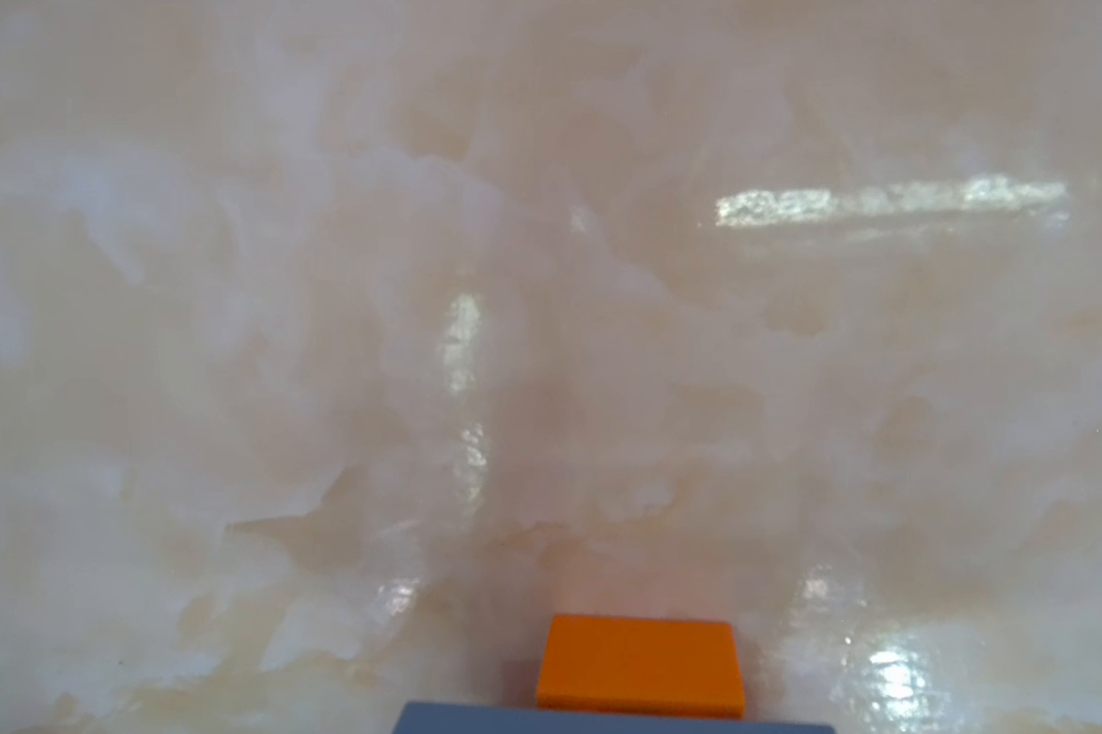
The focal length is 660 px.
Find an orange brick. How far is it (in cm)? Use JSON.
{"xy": [619, 665], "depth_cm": 10.1}
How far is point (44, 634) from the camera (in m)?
0.12
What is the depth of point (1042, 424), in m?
0.10
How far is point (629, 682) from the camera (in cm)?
9.8
